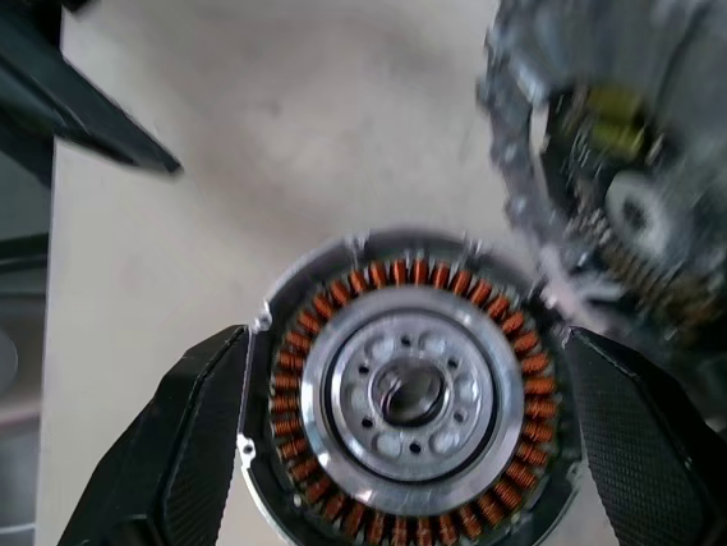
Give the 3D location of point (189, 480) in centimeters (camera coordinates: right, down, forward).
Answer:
(-2.4, 2.8, 6.8)

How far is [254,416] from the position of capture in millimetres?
130

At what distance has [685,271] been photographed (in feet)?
0.259

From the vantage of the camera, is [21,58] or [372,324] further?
[372,324]

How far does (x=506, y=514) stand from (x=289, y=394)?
0.060 m

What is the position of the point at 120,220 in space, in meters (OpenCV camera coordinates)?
(-0.082, -0.018, 0.168)

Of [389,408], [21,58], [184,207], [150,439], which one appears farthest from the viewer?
[184,207]

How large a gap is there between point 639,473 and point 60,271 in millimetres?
167

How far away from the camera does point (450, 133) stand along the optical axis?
0.577 ft

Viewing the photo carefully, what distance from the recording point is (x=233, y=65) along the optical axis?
189 millimetres

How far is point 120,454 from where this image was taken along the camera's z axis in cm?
6.5

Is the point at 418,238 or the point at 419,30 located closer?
the point at 418,238

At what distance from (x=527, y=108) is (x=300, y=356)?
82 millimetres

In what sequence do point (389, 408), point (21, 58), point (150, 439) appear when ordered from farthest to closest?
1. point (389, 408)
2. point (21, 58)
3. point (150, 439)

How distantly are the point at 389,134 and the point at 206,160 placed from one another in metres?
0.065

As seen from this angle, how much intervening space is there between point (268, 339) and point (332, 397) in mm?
23

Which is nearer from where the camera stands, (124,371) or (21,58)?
(21,58)

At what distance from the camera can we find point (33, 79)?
0.101m

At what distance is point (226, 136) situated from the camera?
179mm

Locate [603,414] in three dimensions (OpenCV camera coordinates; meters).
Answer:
(0.042, 0.025, 0.089)

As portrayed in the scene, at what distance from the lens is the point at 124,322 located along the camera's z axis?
155 millimetres

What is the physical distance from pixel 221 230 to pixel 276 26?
0.088m

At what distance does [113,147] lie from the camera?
10.6cm
